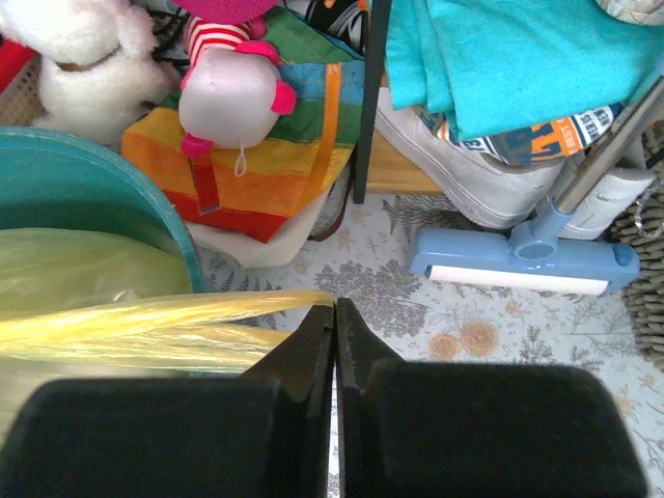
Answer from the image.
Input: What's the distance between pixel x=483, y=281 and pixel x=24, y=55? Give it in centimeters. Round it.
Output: They're about 56 centimeters apart.
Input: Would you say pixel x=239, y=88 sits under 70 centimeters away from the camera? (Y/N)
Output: Y
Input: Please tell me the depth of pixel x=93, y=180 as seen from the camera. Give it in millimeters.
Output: Estimated at 238 millimeters.
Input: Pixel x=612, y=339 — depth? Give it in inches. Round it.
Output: It's roughly 17 inches from the lens.
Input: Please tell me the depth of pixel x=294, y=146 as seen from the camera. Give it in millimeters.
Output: The camera is 487 millimeters from pixel x=294, y=146.
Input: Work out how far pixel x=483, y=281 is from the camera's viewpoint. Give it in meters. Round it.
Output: Pixel x=483, y=281 sits about 0.44 meters away.
